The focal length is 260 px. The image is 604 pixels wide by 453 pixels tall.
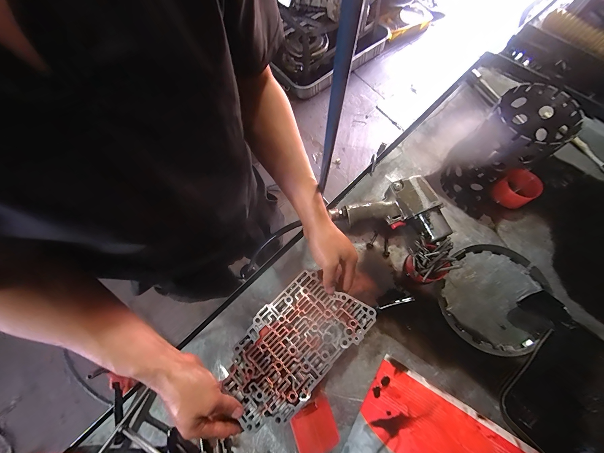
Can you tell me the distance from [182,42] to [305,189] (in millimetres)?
234

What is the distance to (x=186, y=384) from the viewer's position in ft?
1.05

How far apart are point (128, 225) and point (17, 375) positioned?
4.998 ft

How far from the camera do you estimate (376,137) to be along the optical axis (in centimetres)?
163.3

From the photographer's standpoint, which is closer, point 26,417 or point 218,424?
point 218,424

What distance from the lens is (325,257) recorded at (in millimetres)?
386

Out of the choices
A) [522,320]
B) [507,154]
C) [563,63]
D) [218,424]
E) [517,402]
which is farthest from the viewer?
[563,63]

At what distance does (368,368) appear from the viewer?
1.487 ft

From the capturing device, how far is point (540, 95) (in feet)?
1.75

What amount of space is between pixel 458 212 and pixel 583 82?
0.47 m

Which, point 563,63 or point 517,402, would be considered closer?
point 517,402

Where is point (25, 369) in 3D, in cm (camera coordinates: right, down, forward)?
(-122.0, 63.1, 114.9)

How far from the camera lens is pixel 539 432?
394 mm

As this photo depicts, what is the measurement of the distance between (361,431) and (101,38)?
562 millimetres

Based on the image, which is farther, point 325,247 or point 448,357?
point 448,357

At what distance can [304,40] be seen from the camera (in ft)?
5.09

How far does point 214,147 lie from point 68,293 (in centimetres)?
25.8

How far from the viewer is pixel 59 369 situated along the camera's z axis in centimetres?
118.3

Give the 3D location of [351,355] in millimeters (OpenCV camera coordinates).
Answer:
(88, 230, 466)

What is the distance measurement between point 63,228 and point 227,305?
30.3 centimetres

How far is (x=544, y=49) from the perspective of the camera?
646 millimetres

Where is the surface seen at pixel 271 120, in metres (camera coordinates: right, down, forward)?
(-0.045, -0.159, 0.393)

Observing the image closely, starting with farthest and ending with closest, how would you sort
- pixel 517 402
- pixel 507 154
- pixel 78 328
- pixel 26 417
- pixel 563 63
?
pixel 26 417
pixel 563 63
pixel 507 154
pixel 517 402
pixel 78 328
